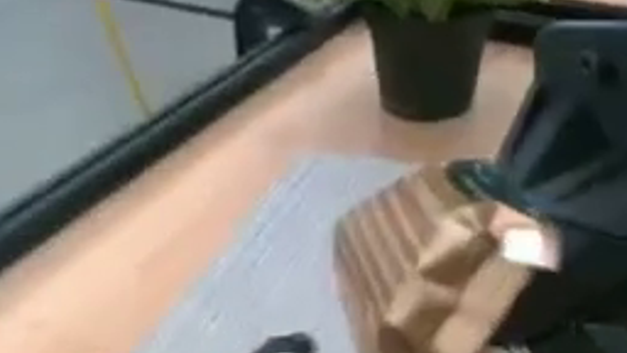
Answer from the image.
the brownish tea sachet at (432, 332) range from camera: 117 mm
nearest pick (the spot at (263, 258), the spot at (549, 270)): the spot at (549, 270)
nearer of the spot at (532, 160) and the spot at (175, 332): the spot at (532, 160)
distance from camera to the spot at (287, 273): 405 mm
